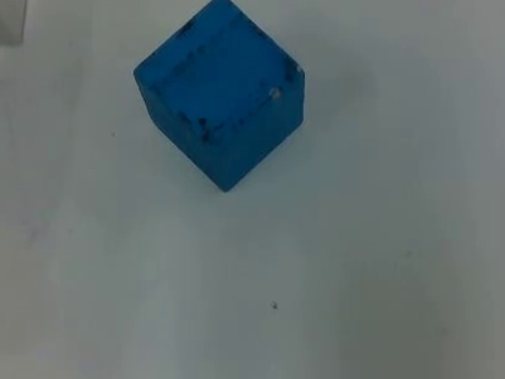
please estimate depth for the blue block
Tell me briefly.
Approximately 12in.

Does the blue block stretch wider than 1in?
Yes

